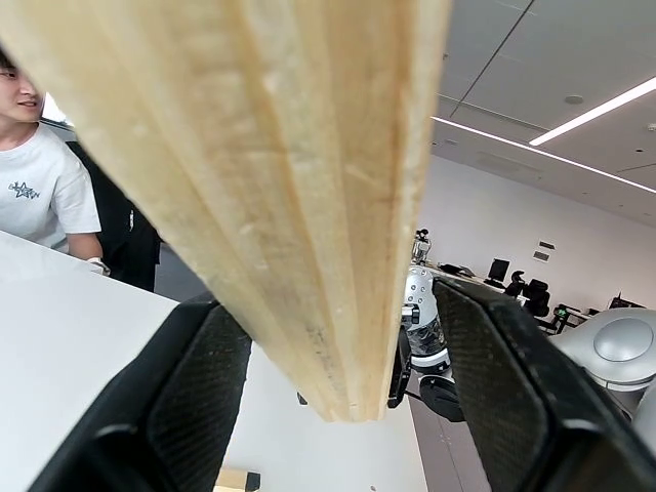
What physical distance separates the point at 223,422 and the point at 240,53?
0.073 meters

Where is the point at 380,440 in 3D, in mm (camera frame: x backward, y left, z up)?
(-482, -67, -270)

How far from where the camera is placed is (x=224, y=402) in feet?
0.240

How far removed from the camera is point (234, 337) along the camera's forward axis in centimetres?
7.8

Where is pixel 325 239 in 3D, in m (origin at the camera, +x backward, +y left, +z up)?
(-0.058, 0.002, 0.005)

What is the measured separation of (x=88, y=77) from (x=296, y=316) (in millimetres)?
55

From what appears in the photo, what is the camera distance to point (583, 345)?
0.999 feet

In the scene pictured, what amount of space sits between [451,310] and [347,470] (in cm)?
40.9

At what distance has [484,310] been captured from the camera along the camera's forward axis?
6.8 cm

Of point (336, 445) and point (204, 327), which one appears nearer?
point (204, 327)

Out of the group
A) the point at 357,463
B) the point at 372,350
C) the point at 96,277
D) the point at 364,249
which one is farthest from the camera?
the point at 96,277

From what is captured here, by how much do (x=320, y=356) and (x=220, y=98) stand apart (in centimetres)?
6.9

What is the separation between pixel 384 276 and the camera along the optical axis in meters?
0.066

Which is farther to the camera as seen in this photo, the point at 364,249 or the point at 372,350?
the point at 372,350

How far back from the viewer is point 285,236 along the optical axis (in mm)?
58

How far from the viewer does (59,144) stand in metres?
0.900

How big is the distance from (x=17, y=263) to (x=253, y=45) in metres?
0.864

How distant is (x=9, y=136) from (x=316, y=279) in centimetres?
120.4

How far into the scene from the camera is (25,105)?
29.89 inches

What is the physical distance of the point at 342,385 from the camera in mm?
107

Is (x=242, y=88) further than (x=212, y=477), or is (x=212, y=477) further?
(x=212, y=477)

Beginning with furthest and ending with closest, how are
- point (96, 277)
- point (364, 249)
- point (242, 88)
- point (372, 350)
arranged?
point (96, 277) > point (372, 350) > point (364, 249) > point (242, 88)

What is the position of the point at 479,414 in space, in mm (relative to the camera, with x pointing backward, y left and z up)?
(-70, -32, -33)
